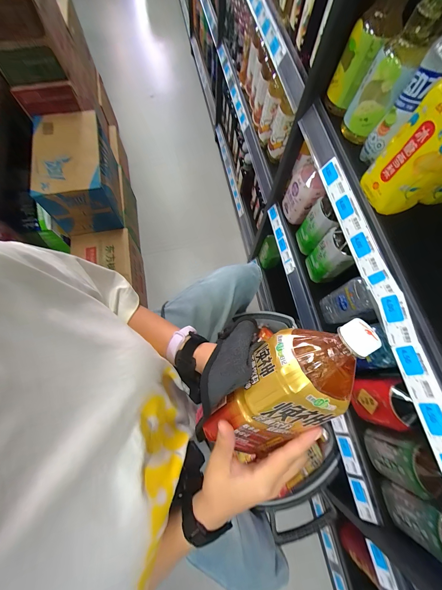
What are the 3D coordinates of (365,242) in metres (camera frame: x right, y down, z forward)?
(0.248, -0.090, 0.405)

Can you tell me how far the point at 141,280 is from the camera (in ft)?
3.475

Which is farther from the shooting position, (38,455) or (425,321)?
(425,321)

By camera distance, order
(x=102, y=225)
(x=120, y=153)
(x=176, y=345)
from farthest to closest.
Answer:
(x=120, y=153)
(x=102, y=225)
(x=176, y=345)

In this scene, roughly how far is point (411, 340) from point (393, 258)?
12.9 centimetres

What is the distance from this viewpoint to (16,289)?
18.4cm

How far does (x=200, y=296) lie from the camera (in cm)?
60.9

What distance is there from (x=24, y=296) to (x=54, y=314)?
0.026m

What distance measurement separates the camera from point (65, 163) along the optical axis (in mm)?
772

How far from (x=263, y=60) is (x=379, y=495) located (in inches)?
47.06

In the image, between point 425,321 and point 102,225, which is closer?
point 425,321

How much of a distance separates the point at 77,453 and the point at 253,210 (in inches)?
44.26

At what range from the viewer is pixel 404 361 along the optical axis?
35.8cm

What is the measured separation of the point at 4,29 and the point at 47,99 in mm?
165

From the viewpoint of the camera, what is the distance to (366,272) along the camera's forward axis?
0.404m

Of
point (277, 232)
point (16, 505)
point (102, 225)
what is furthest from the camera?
point (102, 225)

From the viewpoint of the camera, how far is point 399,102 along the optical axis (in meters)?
0.352

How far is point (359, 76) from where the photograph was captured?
40.9 cm

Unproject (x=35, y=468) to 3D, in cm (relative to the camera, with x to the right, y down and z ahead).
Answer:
(-12.2, 11.4, 15.5)

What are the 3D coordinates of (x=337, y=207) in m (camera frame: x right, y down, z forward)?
(0.221, -0.165, 0.446)

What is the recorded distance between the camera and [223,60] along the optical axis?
1001mm

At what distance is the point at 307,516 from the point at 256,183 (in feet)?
3.916

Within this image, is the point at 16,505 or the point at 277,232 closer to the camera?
the point at 16,505
